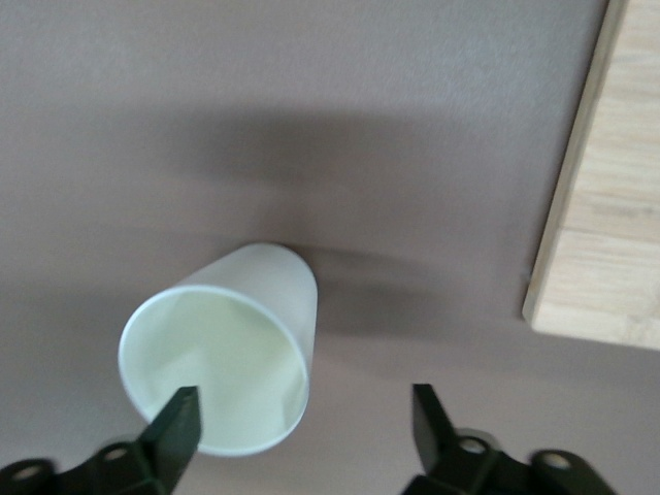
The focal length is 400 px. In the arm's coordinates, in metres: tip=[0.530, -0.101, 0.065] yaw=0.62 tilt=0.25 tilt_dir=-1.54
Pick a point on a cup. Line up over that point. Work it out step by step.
Cup: pixel (228, 332)
Where the gripper would land: (306, 394)
Error right in the picture: about -0.052 m
Error up in the picture: about -0.002 m
Picture right, in the arm's axes = (cos(yaw), sin(yaw)) = (cos(0.62), sin(0.62)) = (0.814, 0.581)
Picture up, in the arm's axes = (-sin(yaw), cos(yaw)) = (-0.581, 0.814)
Move = error right * picture right + error up * picture up = -0.052 * (0.814, 0.581) + (-0.002) * (-0.581, 0.814) = (-0.041, -0.032) m
Target = tip + move = (0.530, -0.101) + (-0.041, -0.032) = (0.489, -0.133) m
Length of the move = sqrt((-0.041)^2 + (-0.032)^2) = 0.052 m
Lined up before moving (within 0.02 m)? 0.052 >= 0.02, so no
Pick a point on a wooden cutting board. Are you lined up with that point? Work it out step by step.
Wooden cutting board: pixel (594, 286)
Where the gripper would land: (306, 394)
Error right in the picture: about 0.130 m
Error up in the picture: about 0.031 m
Picture right, in the arm's axes = (cos(yaw), sin(yaw)) = (cos(0.62), sin(0.62)) = (0.814, 0.581)
Picture up, in the arm's axes = (-sin(yaw), cos(yaw)) = (-0.581, 0.814)
Move = error right * picture right + error up * picture up = 0.130 * (0.814, 0.581) + 0.031 * (-0.581, 0.814) = (0.088, 0.101) m
Target = tip + move = (0.530, -0.101) + (0.088, 0.101) = (0.618, 0.000) m
Length of the move = sqrt(0.088^2 + 0.101^2) = 0.134 m
Lined up (within 0.02 m)? 0.134 >= 0.02, so no
